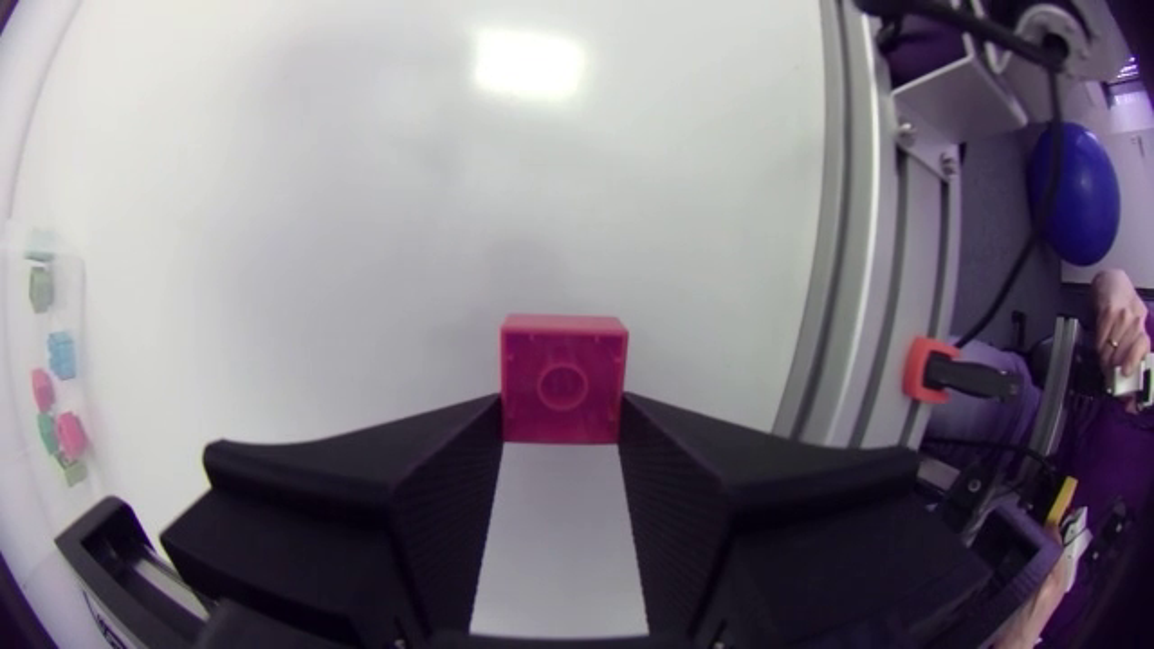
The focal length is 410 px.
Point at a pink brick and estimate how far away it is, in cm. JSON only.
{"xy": [563, 350], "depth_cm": 10.0}
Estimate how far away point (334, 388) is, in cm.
15.7
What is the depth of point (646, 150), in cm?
16.1
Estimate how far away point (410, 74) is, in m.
0.154
